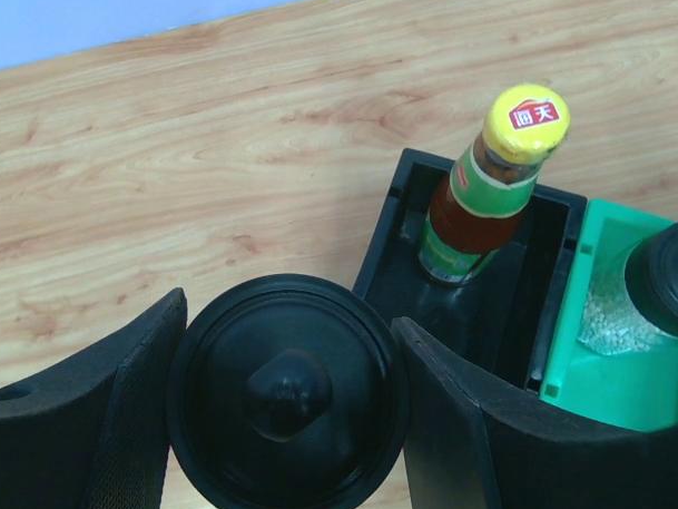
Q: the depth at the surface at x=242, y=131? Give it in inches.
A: 16.9
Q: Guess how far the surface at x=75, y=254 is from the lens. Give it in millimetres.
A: 400
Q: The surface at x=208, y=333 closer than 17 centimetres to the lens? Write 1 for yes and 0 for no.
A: 1
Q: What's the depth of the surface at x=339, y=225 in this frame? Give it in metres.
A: 0.398
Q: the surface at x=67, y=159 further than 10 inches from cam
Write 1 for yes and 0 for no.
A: 1
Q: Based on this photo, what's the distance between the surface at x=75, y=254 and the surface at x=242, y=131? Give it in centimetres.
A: 18.2
